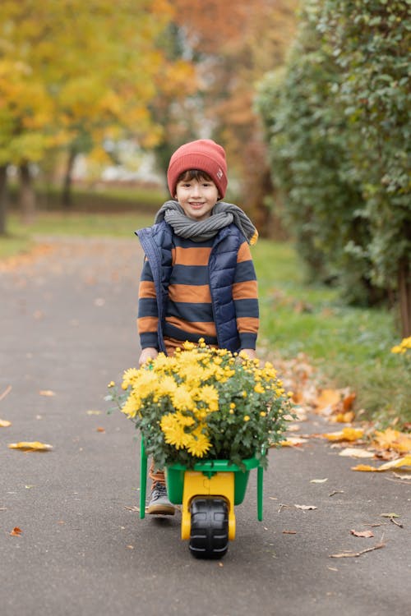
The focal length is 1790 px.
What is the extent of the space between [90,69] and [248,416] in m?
40.4

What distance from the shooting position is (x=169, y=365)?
7215 mm

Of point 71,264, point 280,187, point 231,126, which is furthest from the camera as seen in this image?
point 231,126

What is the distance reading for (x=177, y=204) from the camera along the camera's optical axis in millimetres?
8352

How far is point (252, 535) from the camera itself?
7.83 m

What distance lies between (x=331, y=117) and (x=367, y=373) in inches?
159

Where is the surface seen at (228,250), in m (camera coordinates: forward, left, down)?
(8.11, -0.11, -0.26)

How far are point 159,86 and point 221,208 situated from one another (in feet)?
173

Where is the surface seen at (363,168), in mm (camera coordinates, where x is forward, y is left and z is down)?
(15413, -1365, -1202)

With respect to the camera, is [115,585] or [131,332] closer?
[115,585]

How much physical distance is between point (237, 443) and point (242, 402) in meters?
0.17

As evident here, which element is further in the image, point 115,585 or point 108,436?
point 108,436

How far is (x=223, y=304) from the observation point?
8089 millimetres

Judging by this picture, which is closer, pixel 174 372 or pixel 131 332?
pixel 174 372

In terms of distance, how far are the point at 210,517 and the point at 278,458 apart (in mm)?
3491

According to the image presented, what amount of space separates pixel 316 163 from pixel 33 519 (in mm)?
14134

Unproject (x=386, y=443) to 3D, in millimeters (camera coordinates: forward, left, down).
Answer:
(10490, -1064, 799)

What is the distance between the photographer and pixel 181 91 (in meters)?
65.9

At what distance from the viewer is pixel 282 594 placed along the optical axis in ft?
21.3

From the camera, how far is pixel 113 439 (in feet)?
36.5

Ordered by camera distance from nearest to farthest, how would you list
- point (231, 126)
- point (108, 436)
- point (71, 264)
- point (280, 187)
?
point (108, 436), point (280, 187), point (71, 264), point (231, 126)

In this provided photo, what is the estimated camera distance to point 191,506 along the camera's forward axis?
23.4 ft

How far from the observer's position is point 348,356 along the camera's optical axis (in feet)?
53.3
